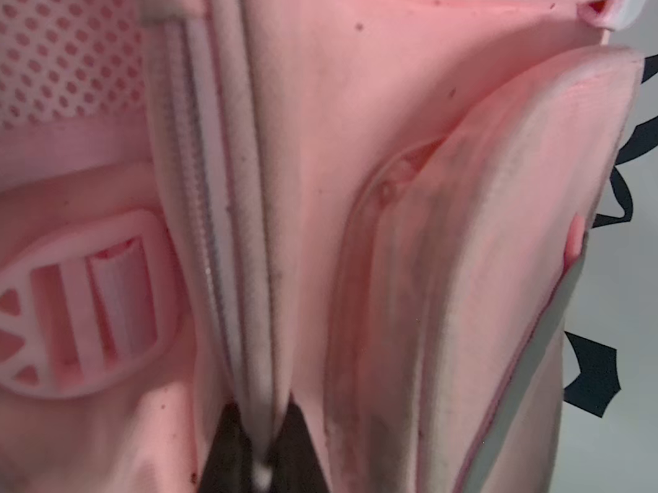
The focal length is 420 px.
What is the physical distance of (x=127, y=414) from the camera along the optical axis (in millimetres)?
88

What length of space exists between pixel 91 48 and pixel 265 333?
5.3cm

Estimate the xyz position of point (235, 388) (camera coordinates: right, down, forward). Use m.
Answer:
(-0.018, 0.024, 0.078)

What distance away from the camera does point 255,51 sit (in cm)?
5.7

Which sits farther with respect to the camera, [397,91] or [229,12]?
[397,91]

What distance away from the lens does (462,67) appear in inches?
3.68

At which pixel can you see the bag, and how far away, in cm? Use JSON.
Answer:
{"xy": [356, 128], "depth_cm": 8.2}

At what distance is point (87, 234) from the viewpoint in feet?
0.223

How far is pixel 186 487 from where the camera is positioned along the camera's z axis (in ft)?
0.335

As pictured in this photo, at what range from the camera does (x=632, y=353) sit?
636 millimetres

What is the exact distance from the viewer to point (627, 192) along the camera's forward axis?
60.4 centimetres

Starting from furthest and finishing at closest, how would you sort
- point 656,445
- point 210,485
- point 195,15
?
point 656,445 → point 210,485 → point 195,15

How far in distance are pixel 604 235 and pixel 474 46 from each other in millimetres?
625

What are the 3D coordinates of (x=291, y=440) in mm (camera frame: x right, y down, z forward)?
(-8, 34, 82)

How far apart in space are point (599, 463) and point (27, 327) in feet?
2.575

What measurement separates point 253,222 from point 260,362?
25 millimetres

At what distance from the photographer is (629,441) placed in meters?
0.659

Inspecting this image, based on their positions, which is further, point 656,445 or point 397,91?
point 656,445
